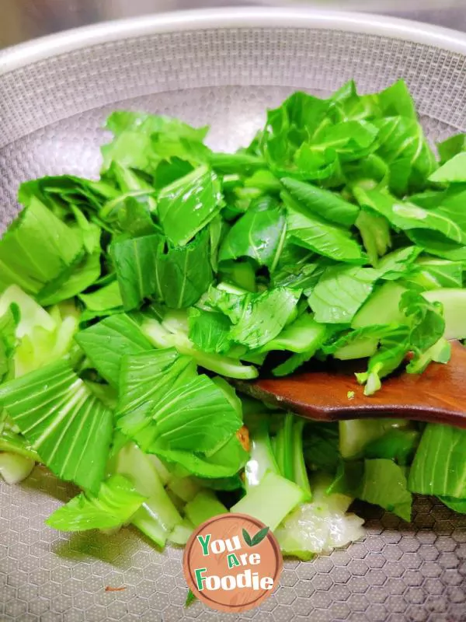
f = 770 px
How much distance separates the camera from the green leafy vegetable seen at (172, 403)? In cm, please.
Estimated at 38 cm.
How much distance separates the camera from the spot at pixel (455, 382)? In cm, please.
Estimated at 38 cm.
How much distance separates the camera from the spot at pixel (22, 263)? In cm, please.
Estimated at 43 cm.
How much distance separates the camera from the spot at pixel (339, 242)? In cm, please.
Estimated at 40 cm.
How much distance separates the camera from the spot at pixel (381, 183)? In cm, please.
Estimated at 44 cm.
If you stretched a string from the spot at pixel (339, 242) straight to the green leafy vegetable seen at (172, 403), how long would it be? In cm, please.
Around 12 cm, point to point.
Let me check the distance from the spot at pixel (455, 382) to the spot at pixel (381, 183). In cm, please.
Close to 13 cm.
